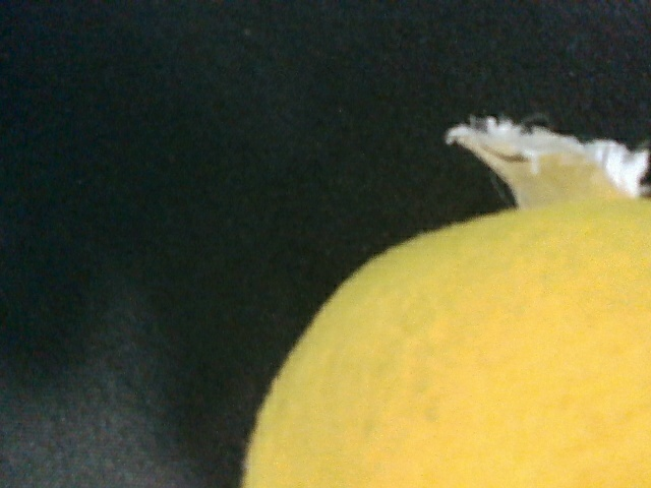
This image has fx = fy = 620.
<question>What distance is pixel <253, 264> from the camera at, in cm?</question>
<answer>9.8 centimeters.</answer>
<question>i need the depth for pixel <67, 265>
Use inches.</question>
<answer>3.9 inches.</answer>
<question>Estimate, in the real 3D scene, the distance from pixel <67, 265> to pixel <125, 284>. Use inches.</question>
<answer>0.4 inches.</answer>
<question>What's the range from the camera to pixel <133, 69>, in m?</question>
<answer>0.099 meters.</answer>
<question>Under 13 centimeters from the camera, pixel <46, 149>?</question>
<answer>Yes.</answer>
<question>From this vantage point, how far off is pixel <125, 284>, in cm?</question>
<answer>9.9 centimeters.</answer>
